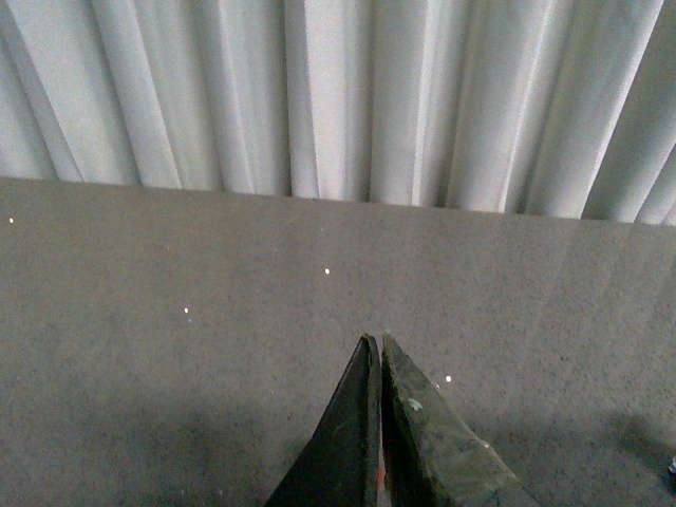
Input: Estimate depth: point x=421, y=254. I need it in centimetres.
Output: Maybe 58.2 centimetres.
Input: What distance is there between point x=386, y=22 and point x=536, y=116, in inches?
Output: About 10.3 inches.
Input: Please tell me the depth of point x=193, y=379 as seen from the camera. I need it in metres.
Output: I'd say 0.389 metres.
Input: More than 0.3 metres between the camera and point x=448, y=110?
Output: Yes.
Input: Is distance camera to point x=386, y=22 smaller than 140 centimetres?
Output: Yes.
